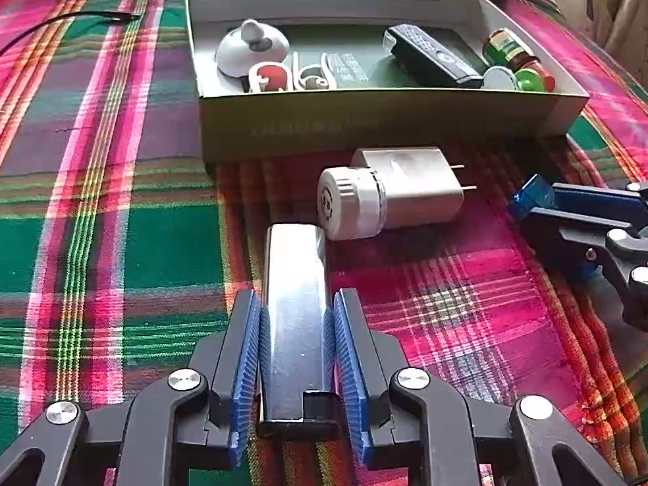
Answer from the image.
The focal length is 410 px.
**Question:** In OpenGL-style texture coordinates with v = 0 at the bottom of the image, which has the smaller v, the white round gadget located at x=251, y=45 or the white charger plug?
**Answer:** The white charger plug

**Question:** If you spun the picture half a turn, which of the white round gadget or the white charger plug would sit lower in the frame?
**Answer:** The white round gadget

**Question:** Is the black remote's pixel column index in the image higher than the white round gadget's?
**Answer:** Yes

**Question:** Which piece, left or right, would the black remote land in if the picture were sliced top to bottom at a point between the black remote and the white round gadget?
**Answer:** Right

